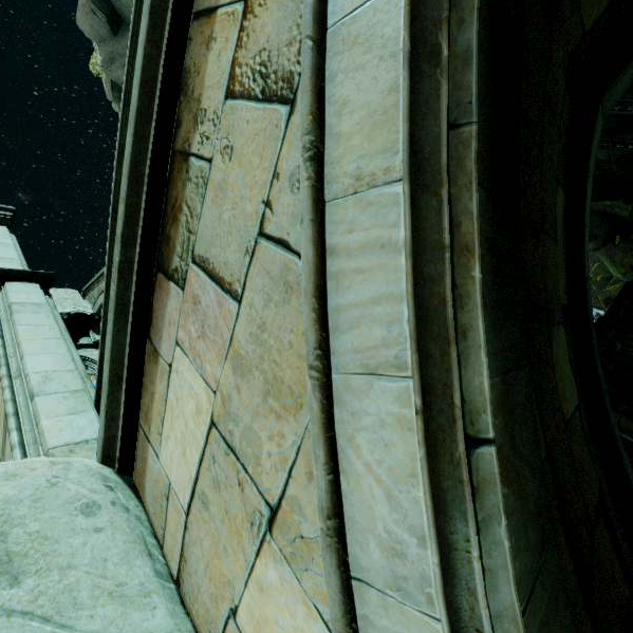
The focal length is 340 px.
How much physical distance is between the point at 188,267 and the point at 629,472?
4277 mm

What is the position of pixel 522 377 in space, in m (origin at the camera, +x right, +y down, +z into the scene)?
(0.74, 0.22, 1.22)

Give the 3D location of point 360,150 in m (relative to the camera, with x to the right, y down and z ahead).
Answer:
(0.14, -0.53, 1.08)

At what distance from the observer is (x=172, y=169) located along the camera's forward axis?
2278 millimetres

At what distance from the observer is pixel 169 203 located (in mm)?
2306

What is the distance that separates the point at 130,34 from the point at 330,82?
3164 mm

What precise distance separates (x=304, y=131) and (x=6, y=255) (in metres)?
9.81

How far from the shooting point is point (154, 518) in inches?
95.2

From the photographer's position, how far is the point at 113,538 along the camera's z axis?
2.11 m

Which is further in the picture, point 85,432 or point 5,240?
point 5,240

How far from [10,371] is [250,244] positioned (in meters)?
4.13

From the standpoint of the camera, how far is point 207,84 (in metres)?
1.98

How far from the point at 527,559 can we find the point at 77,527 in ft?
7.83

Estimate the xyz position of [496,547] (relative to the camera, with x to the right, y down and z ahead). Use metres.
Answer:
(0.48, 0.62, 0.92)

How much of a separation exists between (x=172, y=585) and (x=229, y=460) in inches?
43.6

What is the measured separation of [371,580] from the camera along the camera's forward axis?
1.04 meters

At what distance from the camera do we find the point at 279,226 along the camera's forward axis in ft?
5.02

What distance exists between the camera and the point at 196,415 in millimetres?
2027

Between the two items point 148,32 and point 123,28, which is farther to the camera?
point 123,28

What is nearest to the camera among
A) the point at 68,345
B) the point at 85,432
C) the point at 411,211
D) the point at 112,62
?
the point at 411,211

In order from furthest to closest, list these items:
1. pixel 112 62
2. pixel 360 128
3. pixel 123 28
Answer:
pixel 112 62, pixel 123 28, pixel 360 128

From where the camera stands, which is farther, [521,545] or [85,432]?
[85,432]

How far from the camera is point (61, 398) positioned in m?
3.54
